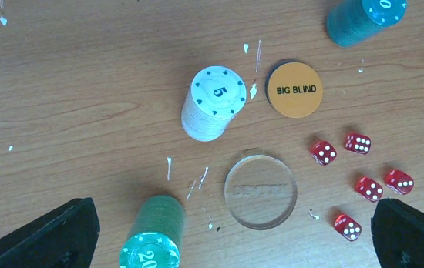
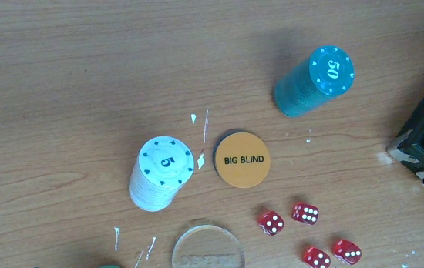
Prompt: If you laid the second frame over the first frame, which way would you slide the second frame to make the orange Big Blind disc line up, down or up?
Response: up

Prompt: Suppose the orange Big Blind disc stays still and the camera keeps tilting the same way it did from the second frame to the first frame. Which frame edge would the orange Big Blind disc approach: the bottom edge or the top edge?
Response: the top edge

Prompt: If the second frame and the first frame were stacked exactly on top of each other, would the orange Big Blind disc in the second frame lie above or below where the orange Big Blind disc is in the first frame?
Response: below

